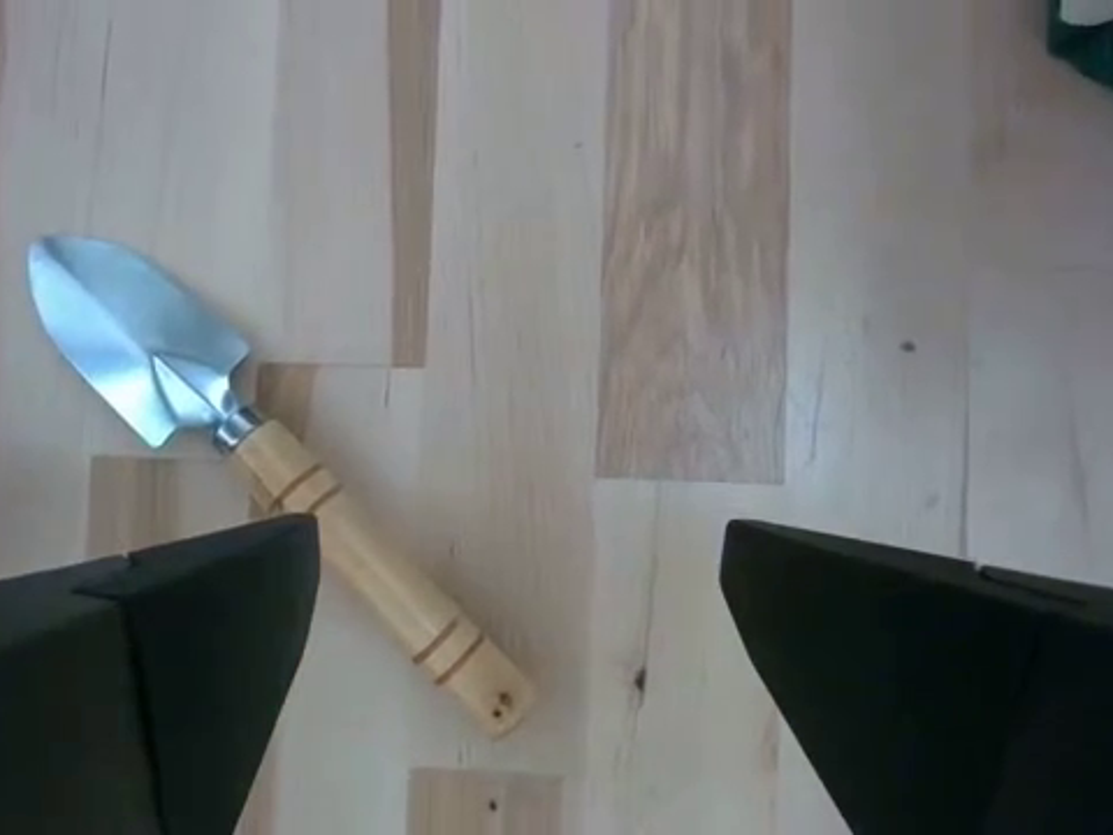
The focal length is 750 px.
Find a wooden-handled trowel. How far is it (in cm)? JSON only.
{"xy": [140, 337], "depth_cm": 19.3}
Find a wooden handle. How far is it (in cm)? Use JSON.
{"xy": [469, 669], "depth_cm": 17.5}
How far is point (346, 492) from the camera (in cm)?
18.6
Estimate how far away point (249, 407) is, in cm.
18.7
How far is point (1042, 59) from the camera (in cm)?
18.7
